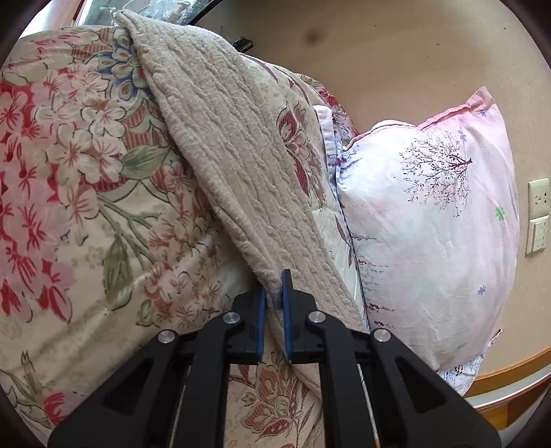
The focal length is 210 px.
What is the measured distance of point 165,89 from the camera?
8.0cm

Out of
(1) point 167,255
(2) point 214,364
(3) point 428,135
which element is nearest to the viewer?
(2) point 214,364

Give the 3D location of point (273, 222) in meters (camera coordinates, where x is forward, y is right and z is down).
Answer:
(0.144, -0.001, -0.002)

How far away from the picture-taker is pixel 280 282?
11.9cm

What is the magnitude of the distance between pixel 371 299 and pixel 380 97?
14.69 inches

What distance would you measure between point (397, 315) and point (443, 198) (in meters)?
0.180

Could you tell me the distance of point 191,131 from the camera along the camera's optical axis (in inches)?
3.64

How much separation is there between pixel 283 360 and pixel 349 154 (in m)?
0.257

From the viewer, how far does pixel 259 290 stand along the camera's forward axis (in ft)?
0.331

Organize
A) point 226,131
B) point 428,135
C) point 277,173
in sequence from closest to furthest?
point 226,131 < point 277,173 < point 428,135

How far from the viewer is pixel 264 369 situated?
117 millimetres

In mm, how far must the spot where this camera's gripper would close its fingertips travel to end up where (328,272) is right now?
86

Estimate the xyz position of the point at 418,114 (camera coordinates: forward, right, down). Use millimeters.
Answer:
(299, 280, -216)

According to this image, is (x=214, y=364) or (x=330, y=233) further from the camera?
(x=330, y=233)

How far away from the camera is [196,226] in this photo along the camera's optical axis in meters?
0.098

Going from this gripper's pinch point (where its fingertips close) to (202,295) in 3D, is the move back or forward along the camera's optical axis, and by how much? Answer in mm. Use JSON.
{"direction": "back", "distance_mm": 37}

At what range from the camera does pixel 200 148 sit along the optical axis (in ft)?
0.313

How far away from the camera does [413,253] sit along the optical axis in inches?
8.86

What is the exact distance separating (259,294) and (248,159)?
81mm

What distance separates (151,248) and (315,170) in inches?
7.10

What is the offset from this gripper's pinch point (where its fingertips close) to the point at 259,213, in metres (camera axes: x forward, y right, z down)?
(0.002, -0.009, -0.042)

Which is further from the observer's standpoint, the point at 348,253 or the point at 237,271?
the point at 348,253

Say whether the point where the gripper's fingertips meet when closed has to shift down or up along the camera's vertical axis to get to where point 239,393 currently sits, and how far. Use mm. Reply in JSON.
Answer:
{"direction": "down", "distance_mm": 64}

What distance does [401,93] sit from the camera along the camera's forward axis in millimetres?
301

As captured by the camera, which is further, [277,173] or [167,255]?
[277,173]

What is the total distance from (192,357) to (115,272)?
0.140ft

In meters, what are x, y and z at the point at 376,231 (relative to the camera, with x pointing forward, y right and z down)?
(0.244, 0.129, 0.008)
